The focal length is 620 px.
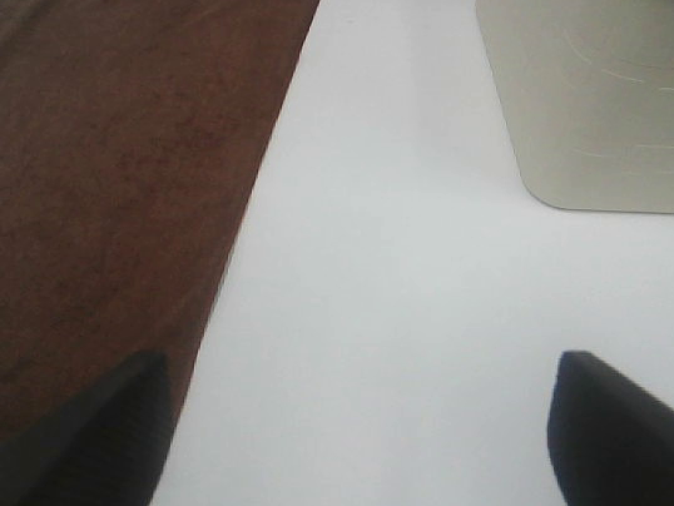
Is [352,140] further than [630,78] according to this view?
Yes

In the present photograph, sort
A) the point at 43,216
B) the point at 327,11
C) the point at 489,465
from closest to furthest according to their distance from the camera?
the point at 489,465 → the point at 43,216 → the point at 327,11

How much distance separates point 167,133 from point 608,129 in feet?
1.036

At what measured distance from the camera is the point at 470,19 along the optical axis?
2.025ft

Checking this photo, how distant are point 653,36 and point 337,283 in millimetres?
234

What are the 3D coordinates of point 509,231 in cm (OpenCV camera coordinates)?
(12.3, -1.6, 44.3)

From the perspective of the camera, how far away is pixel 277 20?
1.931ft

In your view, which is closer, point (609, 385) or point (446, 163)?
point (609, 385)

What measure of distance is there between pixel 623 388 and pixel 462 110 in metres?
0.452

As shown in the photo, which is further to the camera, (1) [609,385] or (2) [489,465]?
(2) [489,465]

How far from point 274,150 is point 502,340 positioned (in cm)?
22.1

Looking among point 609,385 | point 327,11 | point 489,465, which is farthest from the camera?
point 327,11

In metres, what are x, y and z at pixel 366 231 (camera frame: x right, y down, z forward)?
(0.021, -0.015, 0.435)

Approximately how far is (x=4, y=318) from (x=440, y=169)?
12.16 inches

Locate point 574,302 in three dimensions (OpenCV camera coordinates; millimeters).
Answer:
(156, 32, 409)

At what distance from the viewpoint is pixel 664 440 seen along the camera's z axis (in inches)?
3.34

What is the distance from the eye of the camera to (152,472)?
113 millimetres

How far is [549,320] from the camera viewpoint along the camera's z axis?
15.71 inches

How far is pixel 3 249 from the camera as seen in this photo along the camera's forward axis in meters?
0.409

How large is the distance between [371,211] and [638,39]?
0.652 feet

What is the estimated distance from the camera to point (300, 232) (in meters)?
0.431

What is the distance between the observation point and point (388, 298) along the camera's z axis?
0.401m

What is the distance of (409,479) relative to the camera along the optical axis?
0.331m
